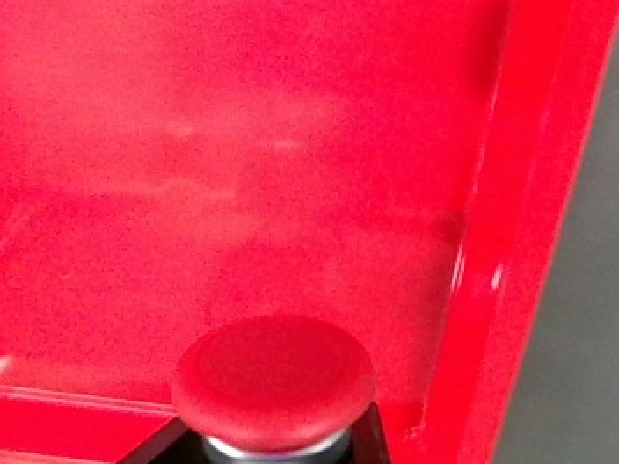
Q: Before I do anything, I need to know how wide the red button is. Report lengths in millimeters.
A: 39mm
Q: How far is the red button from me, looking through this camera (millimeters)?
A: It's roughly 127mm from the lens.
